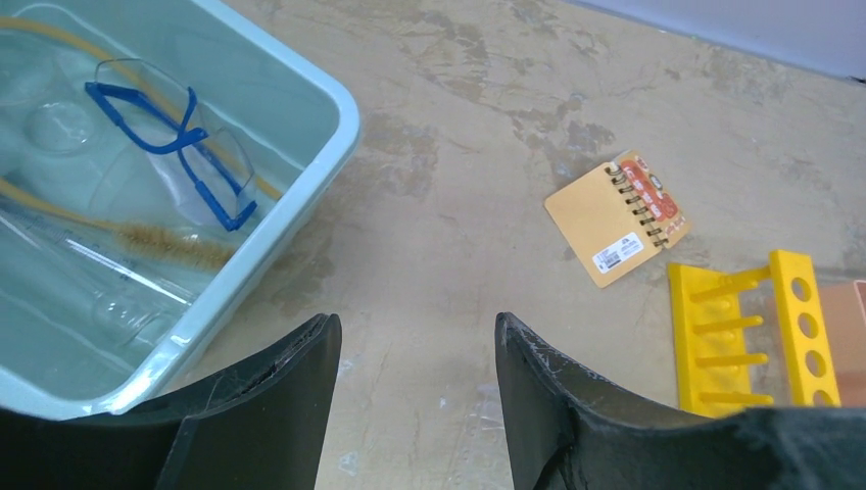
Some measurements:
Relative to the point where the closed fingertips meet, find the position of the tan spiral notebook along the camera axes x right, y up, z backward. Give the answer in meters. (0.183, 0.062, -0.289)
